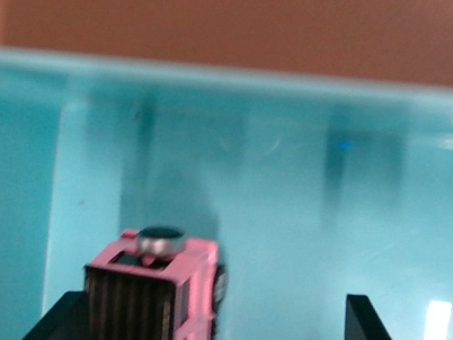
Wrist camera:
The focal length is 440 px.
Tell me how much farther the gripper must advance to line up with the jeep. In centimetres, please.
1.3 cm

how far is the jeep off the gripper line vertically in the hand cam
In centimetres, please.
down by 1.6 cm

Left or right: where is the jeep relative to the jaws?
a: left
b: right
a

